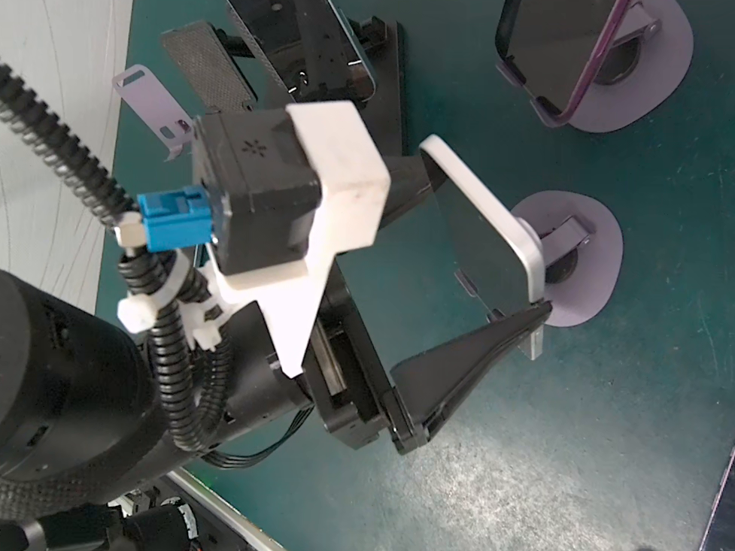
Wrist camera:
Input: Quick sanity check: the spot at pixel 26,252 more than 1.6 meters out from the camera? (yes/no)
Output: no
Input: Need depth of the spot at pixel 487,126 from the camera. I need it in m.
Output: 0.373 meters
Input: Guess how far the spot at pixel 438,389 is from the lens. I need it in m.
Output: 0.182 meters
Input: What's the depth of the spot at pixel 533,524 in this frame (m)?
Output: 0.336 meters
